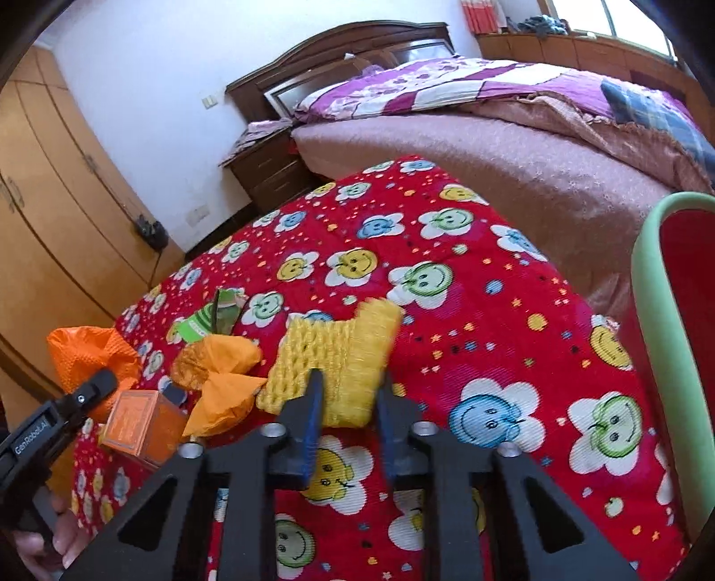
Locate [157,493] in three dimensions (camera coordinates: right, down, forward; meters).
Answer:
(-0.049, 0.048, 0.045)

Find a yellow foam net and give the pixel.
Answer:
[339,349]

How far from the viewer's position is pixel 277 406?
0.406 feet

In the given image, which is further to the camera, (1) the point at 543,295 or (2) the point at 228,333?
(2) the point at 228,333

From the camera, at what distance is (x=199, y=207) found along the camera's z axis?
1.65 meters

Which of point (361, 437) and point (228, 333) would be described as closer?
point (361, 437)

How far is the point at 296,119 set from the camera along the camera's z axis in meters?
1.42

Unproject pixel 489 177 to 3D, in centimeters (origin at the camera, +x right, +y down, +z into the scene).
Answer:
(28.2, -26.1, 47.0)

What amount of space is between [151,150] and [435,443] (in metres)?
2.10

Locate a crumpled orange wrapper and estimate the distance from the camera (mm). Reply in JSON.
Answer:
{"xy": [219, 362], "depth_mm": 147}

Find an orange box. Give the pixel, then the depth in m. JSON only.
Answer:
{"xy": [143, 420], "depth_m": 0.112}

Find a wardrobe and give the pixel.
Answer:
(53, 201)

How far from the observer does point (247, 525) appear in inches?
1.65

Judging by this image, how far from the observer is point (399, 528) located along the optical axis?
0.08 meters

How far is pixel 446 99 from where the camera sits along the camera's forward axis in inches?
25.44

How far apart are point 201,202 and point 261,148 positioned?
0.62 metres

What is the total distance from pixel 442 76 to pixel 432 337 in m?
1.68

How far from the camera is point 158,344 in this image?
24.3cm

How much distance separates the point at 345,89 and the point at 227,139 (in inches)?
33.56

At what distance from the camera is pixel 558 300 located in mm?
106

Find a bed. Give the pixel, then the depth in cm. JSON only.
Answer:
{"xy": [513, 148], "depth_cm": 42.6}

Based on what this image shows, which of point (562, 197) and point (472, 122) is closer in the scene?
point (562, 197)
